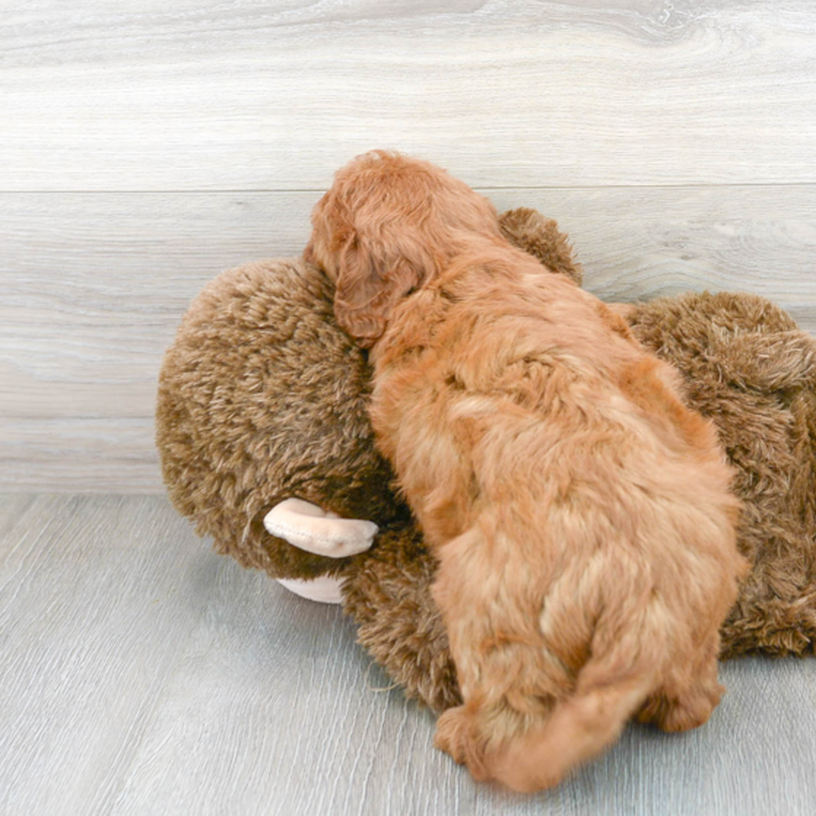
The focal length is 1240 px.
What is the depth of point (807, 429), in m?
0.710
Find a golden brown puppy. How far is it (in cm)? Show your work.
Pixel: (534, 478)
Opposite edges: (390, 154), (640, 718)
Size in the image = √((640 - 390)² + (718 - 154)²) = 617 px
Real size ≈ 29.0 cm
Depth = focal length · real size / size in the image = 1240 · 29.0 / 617 = 58.3 cm
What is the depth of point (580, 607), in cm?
54.8
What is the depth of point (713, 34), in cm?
73.2
